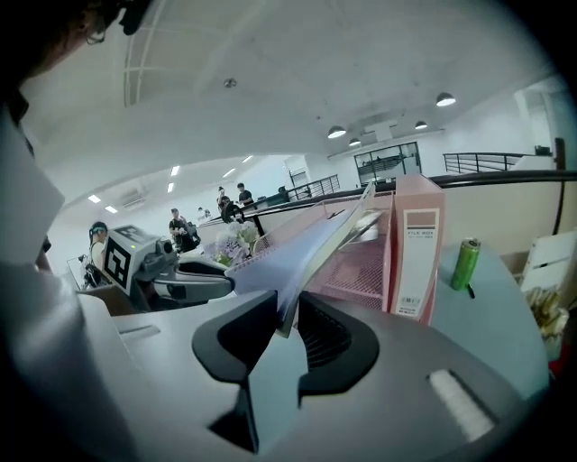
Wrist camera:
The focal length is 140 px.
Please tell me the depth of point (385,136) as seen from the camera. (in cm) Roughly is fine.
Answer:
444 centimeters.
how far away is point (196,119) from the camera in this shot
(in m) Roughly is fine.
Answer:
Point (196,119) sits about 1.82 meters away.
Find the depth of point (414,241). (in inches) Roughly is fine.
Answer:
Approximately 5 inches.
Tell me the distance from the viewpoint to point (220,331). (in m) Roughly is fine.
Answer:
Point (220,331) sits about 0.05 meters away.
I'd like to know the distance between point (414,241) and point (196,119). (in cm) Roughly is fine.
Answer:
Looks like 319 centimeters.
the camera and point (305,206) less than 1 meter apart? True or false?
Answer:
True.
